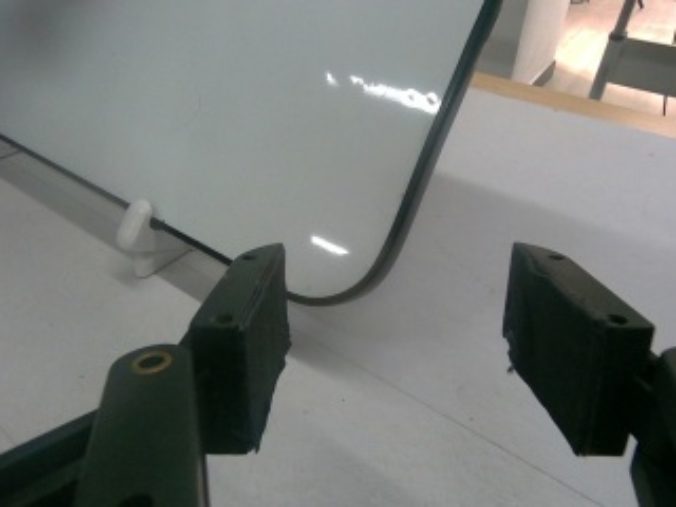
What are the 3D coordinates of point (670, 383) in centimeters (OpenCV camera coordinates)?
(4.6, 1.8, 6.1)

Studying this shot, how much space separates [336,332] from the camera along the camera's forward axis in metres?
0.193

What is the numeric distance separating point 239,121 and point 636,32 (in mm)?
2622

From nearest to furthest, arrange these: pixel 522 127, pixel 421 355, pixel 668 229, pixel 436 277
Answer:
pixel 421 355 → pixel 436 277 → pixel 668 229 → pixel 522 127

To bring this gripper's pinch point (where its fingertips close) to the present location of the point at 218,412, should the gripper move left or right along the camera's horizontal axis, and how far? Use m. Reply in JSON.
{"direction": "left", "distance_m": 0.032}

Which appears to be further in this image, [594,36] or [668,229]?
[594,36]

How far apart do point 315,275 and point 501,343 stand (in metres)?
0.084

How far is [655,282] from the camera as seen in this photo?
8.46 inches

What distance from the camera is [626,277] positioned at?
217 millimetres

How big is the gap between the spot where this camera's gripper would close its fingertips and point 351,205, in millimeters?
58

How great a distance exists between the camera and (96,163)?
0.744ft

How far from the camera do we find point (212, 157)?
0.636 feet

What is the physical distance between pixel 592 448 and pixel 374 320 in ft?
0.418

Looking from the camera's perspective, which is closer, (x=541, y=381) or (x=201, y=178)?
(x=541, y=381)

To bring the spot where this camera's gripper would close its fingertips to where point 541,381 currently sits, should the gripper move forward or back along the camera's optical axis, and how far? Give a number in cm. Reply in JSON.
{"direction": "back", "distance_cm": 2.6}

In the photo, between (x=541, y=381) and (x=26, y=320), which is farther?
(x=26, y=320)

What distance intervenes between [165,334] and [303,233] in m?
0.075

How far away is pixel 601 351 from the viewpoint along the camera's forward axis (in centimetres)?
6.9

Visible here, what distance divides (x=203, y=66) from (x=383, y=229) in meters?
0.111

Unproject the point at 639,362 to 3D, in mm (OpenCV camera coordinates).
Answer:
(46, 17, 68)

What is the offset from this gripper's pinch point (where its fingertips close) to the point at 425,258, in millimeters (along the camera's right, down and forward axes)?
(31, -4, 117)

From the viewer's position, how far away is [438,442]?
0.157 metres

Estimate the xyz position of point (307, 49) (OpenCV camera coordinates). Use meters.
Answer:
(-0.012, -0.079, 0.177)

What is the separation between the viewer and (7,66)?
27.0 cm

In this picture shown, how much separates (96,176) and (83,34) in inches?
3.07

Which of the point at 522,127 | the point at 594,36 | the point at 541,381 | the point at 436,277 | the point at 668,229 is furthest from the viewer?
the point at 594,36

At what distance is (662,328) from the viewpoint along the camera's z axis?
0.635 ft
